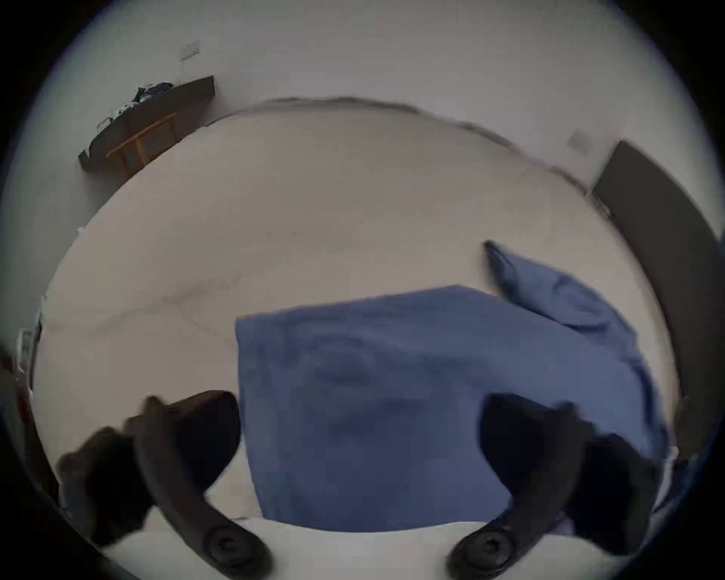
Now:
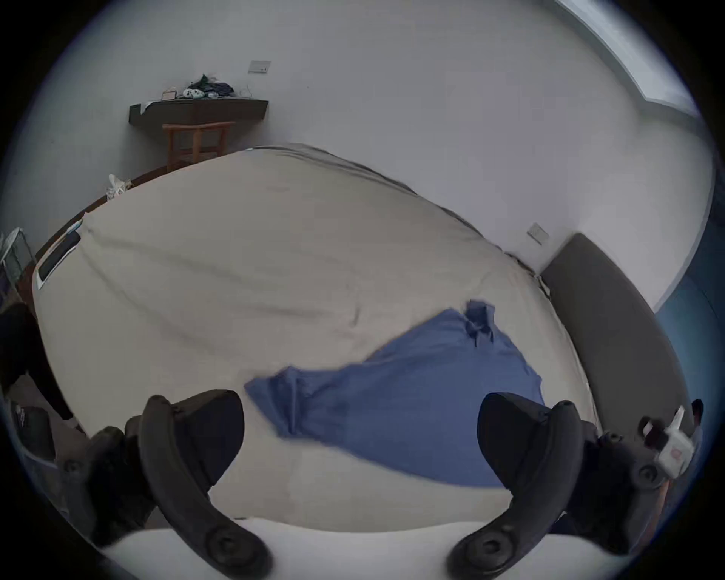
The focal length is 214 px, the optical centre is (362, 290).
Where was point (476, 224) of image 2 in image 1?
[509, 138]
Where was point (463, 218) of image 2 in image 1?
[491, 133]
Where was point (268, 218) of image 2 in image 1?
[188, 203]
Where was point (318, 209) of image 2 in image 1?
[275, 156]
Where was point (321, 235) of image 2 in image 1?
[275, 193]
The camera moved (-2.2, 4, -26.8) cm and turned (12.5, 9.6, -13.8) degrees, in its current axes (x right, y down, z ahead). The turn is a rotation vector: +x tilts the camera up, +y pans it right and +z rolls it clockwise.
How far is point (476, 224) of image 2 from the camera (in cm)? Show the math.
Match in image 1: (509, 138)
Lens distortion: too large to triangulate
Estimated depth ≈ 123.9 cm
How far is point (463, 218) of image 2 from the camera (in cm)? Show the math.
Match in image 1: (491, 133)
Lens distortion: too large to triangulate
Estimated depth ≈ 124.0 cm
